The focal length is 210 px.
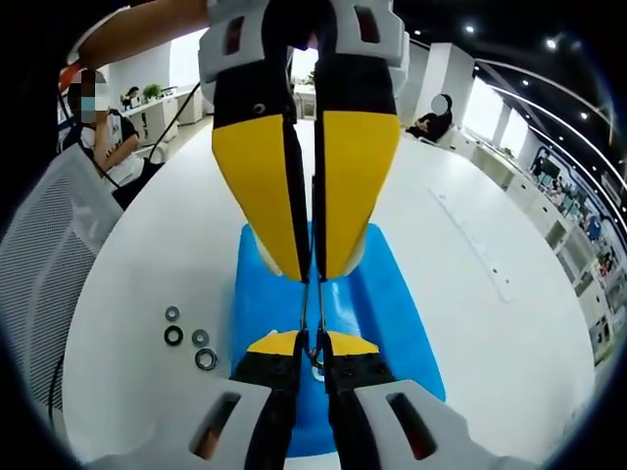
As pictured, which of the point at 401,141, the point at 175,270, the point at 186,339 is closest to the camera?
the point at 186,339

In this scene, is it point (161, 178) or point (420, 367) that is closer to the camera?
point (420, 367)

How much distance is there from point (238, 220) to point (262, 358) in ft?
0.653

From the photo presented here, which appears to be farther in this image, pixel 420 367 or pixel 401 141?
pixel 401 141

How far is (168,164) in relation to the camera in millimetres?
341

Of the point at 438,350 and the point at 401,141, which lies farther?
the point at 401,141

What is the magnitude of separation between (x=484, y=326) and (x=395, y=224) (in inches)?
7.51

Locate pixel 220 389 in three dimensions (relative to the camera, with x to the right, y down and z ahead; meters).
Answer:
(-0.031, 0.049, 0.049)

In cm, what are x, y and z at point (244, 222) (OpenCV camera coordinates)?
(-8.7, -2.0, 24.2)

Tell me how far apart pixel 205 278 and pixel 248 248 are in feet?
0.217

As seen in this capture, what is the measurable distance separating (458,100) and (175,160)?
15.054ft

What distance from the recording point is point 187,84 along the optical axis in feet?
8.760

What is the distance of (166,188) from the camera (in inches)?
10.87

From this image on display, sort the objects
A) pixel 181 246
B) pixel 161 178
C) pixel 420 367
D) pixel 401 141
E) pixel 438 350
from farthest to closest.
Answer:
pixel 401 141
pixel 161 178
pixel 181 246
pixel 438 350
pixel 420 367

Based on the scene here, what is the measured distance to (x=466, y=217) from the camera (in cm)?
34.3

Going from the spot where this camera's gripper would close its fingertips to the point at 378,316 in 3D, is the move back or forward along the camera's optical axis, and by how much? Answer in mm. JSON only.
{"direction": "forward", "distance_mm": 39}

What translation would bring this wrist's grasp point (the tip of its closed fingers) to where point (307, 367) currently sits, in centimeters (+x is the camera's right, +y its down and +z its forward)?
(-1.0, 3.4, 0.8)

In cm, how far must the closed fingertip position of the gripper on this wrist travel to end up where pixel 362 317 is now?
6.0

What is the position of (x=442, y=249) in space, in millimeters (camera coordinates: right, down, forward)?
(183, 14, 259)

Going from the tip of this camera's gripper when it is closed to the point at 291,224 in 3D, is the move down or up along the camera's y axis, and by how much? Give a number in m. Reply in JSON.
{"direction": "up", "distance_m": 0.066}

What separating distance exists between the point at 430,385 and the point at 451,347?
0.092m

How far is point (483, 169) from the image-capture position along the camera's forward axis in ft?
6.849

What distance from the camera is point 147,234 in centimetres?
20.3

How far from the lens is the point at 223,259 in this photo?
199 millimetres

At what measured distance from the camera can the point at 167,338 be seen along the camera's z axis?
0.127 meters

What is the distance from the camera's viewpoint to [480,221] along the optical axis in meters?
0.344

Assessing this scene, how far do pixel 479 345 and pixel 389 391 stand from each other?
0.200 m
